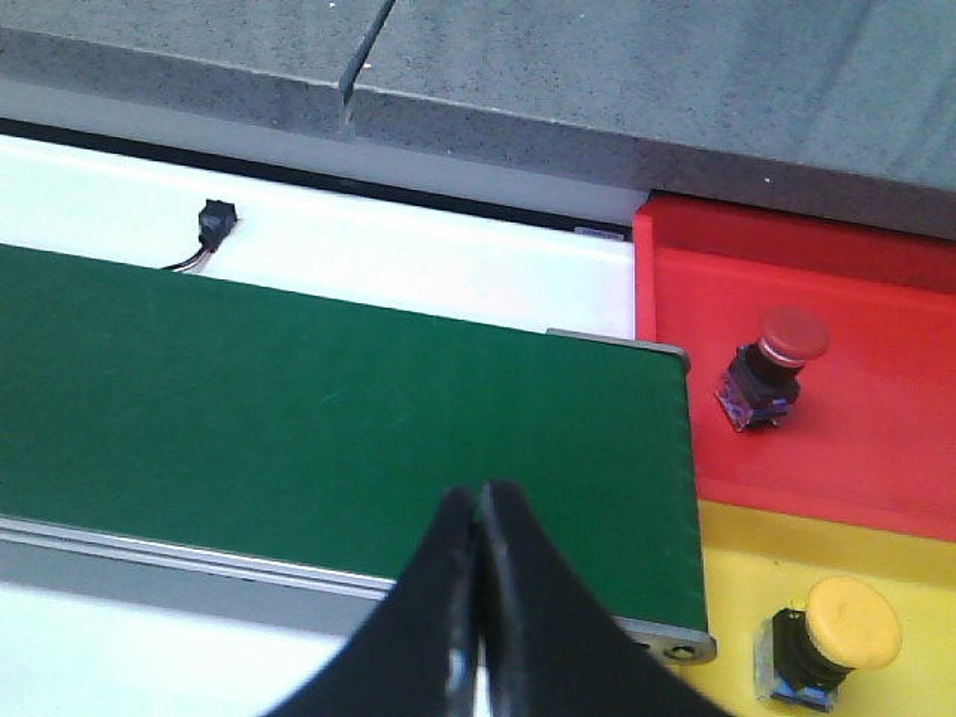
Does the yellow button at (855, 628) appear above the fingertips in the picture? no
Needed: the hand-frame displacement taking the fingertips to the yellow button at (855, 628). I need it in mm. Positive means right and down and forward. [+148, +136, +131]
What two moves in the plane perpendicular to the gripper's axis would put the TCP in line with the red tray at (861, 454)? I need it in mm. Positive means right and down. [+226, +143]
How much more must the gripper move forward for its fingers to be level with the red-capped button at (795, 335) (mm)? 266
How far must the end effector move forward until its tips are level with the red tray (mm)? 281
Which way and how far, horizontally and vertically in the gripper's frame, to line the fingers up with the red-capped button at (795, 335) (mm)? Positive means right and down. [+169, +62]
